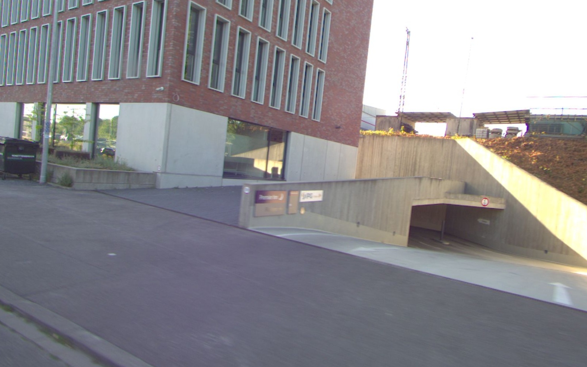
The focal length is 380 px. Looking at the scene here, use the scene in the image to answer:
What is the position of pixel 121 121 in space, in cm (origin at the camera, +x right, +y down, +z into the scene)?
(-714, -247, 1607)

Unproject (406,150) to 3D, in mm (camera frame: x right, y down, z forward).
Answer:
(10055, -2821, 33865)

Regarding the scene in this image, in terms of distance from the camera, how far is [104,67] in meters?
16.9

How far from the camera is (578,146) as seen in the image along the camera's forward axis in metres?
29.9

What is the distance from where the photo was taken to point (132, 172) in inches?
544

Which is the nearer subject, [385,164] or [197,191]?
[197,191]

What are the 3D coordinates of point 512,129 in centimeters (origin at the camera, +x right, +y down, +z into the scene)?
(1987, -478, 3461)

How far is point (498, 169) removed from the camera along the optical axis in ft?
86.2

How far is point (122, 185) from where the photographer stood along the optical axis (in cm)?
1358

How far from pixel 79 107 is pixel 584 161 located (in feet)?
108

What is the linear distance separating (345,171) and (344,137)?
2.29 metres

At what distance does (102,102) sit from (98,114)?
108cm

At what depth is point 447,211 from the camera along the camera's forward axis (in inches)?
1254

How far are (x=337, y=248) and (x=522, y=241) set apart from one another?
20.7 metres

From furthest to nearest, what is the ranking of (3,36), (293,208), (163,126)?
(3,36) > (163,126) > (293,208)

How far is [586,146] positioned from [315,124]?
22721 millimetres

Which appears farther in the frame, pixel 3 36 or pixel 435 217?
pixel 435 217

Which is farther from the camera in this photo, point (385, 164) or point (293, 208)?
point (385, 164)

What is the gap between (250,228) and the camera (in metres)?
8.96

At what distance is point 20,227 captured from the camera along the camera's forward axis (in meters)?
6.59

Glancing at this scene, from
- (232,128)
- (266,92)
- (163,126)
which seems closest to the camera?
(163,126)

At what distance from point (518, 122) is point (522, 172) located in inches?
862

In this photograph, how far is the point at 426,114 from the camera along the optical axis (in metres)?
42.4
